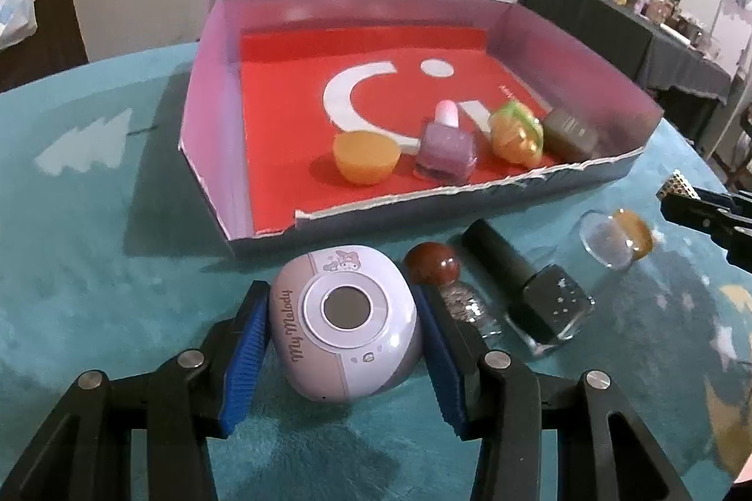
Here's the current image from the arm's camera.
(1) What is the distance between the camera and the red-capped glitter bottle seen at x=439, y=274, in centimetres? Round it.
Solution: Approx. 14 cm
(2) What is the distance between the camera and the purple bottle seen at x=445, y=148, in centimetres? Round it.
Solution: Approx. 19 cm
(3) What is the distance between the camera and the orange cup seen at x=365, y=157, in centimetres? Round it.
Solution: Approx. 19 cm
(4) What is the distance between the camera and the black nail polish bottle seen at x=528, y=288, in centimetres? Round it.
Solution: Approx. 14 cm
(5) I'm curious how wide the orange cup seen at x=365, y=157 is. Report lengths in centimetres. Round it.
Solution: Approx. 4 cm
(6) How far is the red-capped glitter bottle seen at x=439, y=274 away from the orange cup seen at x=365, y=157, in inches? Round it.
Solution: Approx. 3 in
